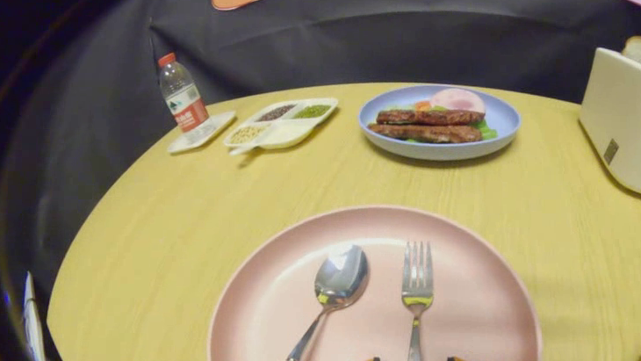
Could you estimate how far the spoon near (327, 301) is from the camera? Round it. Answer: about 17 centimetres
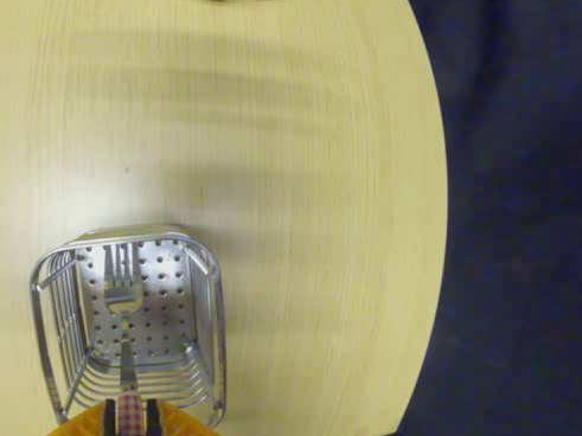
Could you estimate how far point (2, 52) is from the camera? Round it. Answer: about 19 centimetres
